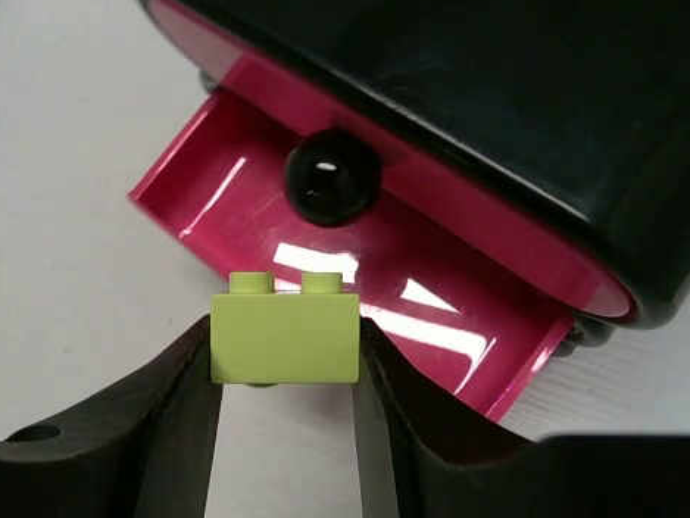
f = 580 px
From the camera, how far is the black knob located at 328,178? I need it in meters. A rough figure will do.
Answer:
around 0.17 m
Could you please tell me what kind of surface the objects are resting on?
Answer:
A plain, whitish flat surface
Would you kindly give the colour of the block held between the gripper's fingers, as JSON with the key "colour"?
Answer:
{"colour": "light green"}
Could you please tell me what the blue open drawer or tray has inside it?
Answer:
The drawer or tray is pink, not blue, and looks empty.
